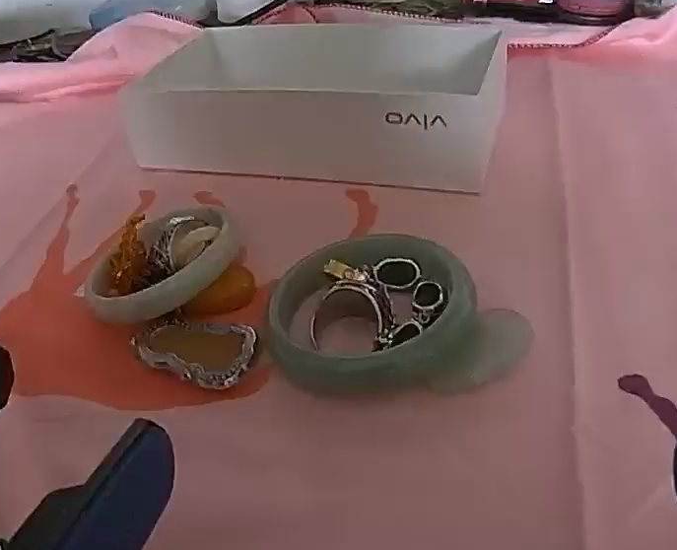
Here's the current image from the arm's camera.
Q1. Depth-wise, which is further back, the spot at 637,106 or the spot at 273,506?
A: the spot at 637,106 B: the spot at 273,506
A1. A

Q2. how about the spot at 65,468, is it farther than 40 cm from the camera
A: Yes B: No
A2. B

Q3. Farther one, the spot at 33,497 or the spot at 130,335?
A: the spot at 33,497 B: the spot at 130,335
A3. B

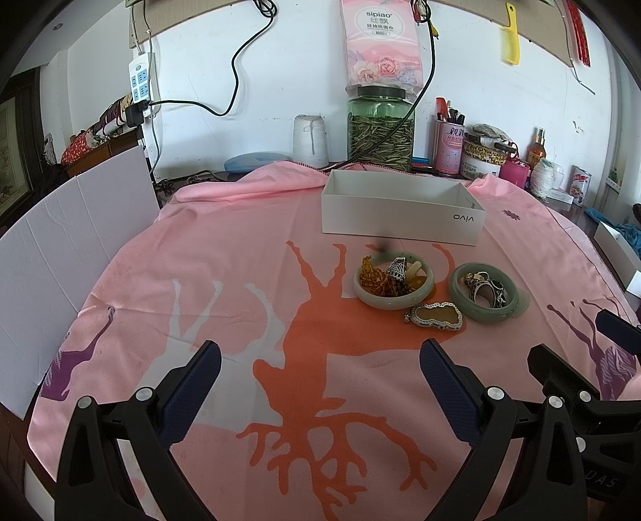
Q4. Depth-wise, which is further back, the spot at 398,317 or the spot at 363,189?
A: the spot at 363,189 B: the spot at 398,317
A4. A

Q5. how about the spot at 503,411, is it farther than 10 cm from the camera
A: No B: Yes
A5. A

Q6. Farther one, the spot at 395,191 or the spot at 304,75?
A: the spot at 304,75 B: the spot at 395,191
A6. A

